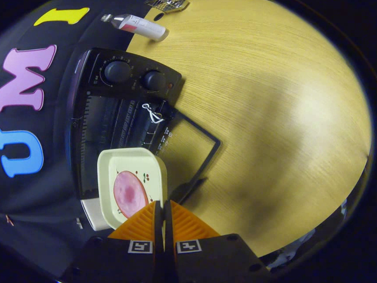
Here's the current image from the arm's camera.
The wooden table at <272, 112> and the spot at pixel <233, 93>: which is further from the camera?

the spot at pixel <233, 93>

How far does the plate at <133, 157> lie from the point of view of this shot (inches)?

~7.2in

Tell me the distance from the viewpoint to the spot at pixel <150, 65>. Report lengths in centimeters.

~18.3cm

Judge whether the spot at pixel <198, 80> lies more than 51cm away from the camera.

no

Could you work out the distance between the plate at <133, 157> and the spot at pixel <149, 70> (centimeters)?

~14.9cm

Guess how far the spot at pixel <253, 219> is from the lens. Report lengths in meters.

~0.171m

